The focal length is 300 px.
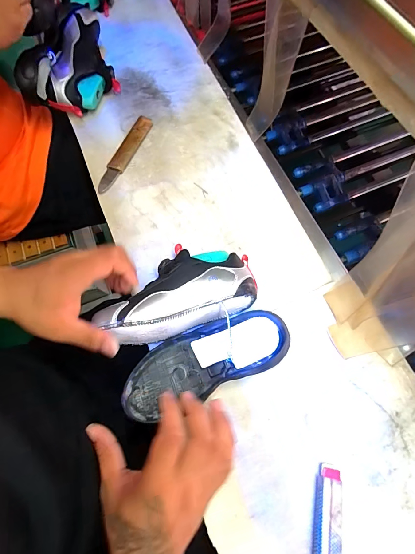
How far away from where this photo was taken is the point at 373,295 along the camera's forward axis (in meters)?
0.35

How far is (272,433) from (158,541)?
15.7 cm

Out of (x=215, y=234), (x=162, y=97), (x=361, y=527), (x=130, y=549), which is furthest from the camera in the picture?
(x=162, y=97)

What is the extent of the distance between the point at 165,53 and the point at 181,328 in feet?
1.87

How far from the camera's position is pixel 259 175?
489 millimetres

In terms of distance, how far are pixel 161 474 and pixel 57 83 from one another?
1.943 feet

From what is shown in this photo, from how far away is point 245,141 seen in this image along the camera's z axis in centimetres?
52.4

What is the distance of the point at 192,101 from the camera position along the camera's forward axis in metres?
0.56

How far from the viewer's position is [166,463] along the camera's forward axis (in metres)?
0.27

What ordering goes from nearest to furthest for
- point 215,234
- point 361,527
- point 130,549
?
1. point 130,549
2. point 361,527
3. point 215,234

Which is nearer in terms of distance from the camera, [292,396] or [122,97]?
[292,396]

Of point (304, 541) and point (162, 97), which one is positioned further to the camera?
point (162, 97)

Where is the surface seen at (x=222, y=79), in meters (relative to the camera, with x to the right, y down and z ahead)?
(0.030, -0.394, 0.607)

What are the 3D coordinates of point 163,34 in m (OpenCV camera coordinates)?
(-0.093, -0.509, 0.639)

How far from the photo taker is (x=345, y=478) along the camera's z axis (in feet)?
1.09

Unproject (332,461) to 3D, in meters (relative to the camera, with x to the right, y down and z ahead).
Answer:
(0.140, 0.206, 0.340)

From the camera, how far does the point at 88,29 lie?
555 mm

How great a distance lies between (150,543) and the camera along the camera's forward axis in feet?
0.85

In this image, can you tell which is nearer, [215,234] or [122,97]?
[215,234]

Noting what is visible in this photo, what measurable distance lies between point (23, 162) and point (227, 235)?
45.7cm

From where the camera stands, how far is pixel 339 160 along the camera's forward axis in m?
0.56

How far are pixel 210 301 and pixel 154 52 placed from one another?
0.57 m
